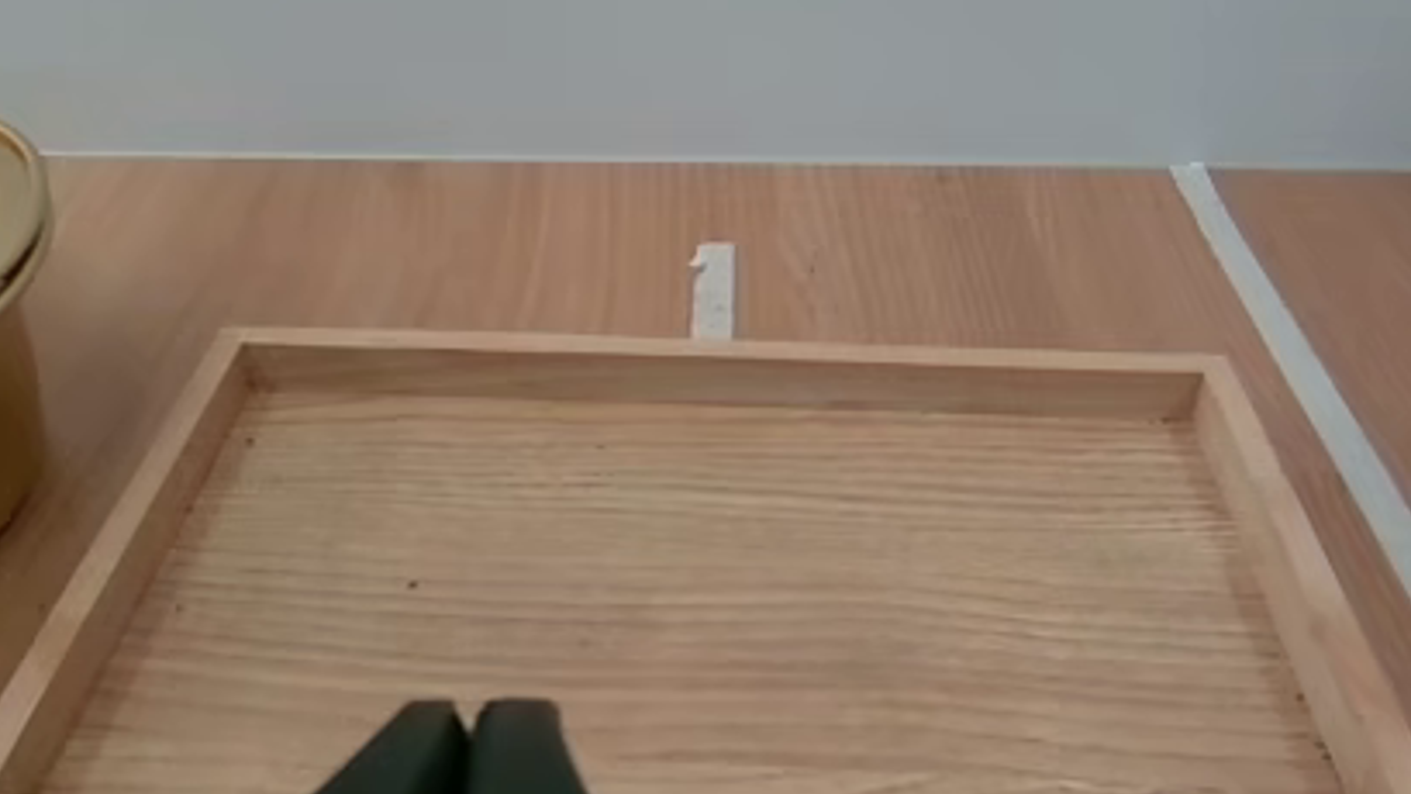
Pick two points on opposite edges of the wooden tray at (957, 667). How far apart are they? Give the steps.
True span ≈ 26.0 cm
Opposite edges: (56, 606), (1389, 690)
Span in pixels = √((1389 − 56)² + (690 − 606)²) = 1336 px
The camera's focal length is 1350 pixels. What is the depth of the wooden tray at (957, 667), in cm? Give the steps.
Distance = focal length × true span ÷ span in pixels = 1350 × 26.0 ÷ 1336 = 26.3 cm
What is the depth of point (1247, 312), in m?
0.395
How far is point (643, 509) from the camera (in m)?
0.318
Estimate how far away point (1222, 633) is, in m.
0.280
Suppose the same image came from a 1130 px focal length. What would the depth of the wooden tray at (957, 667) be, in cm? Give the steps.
Distance = focal length × true span ÷ span in pixels = 1130 × 26.0 ÷ 1336 = 22.0 cm
